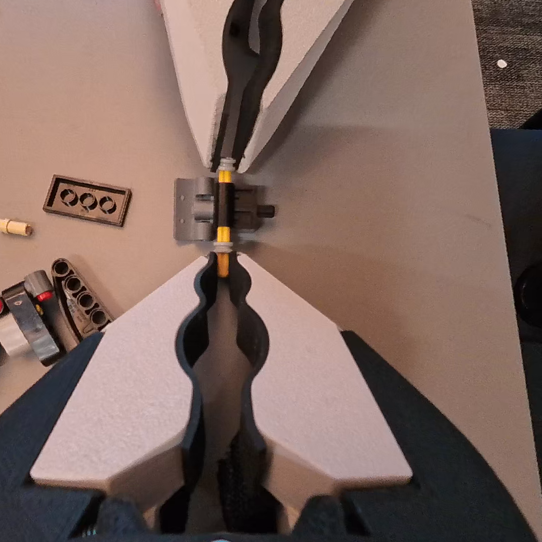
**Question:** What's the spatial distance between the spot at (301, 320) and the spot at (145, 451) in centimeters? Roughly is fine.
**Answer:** That's roughly 5 cm.

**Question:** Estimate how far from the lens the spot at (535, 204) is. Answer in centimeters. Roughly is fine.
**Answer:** It's roughly 30 cm from the lens.

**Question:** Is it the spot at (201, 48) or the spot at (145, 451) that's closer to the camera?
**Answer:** The spot at (145, 451) is closer to the camera.

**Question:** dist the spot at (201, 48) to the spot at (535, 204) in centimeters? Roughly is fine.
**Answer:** 27 cm

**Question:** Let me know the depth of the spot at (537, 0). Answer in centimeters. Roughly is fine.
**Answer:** The camera is 130 cm from the spot at (537, 0).

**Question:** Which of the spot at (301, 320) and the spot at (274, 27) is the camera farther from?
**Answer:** The spot at (274, 27) is the more distant one.

